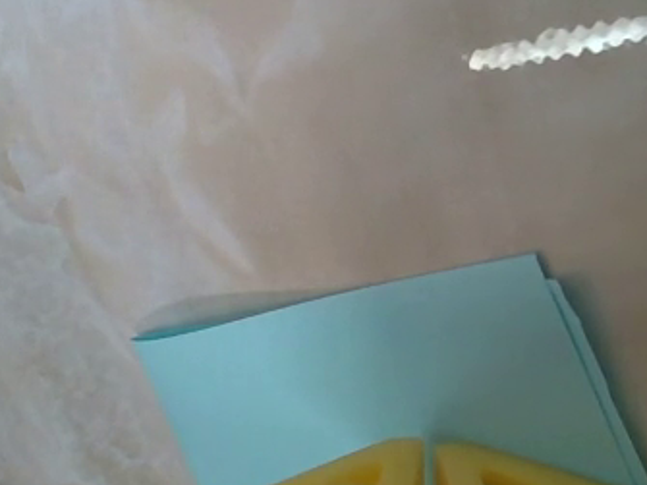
> Which is the far one, pixel column 33, row 24 or pixel column 470, row 252?
pixel column 33, row 24
> how far is pixel column 367, row 161 from pixel column 203, row 20 in real life
Answer in m. Just the number.
0.029
> Roughly how much farther back than pixel column 626, row 317 is pixel column 203, row 20? Answer in m. Just the number.
0.028
> distance camera pixel column 74, row 395
Answer in m. Just the number.
0.183
